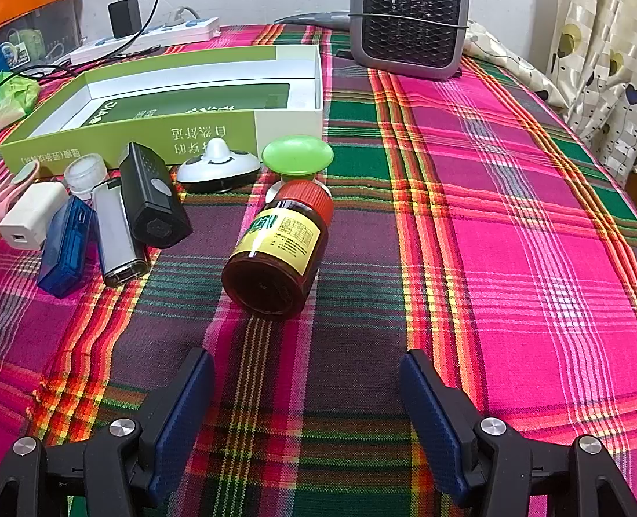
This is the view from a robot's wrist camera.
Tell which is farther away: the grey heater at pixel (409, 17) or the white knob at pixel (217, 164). the grey heater
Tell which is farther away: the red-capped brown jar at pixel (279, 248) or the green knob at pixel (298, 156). the green knob
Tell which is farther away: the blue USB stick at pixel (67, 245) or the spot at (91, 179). the spot at (91, 179)
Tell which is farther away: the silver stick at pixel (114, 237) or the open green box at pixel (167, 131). the open green box
